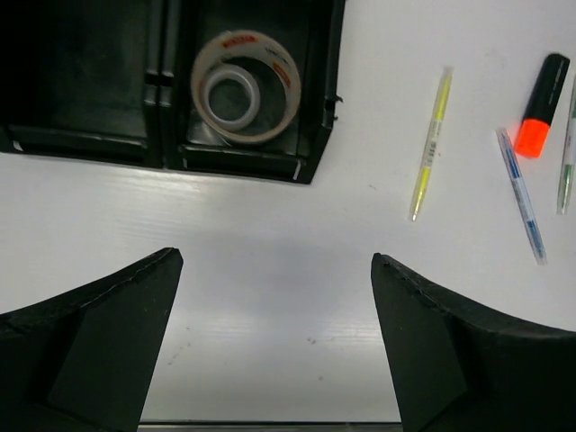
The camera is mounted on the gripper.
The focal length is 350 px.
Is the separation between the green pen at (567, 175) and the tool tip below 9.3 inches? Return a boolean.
false
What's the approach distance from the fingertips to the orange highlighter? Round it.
9 inches
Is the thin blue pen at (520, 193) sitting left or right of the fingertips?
right
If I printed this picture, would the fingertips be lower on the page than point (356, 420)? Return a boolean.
false
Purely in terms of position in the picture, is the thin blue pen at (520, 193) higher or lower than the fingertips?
higher
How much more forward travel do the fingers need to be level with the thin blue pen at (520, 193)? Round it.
7 inches
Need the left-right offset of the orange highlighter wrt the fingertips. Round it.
right by 10 inches
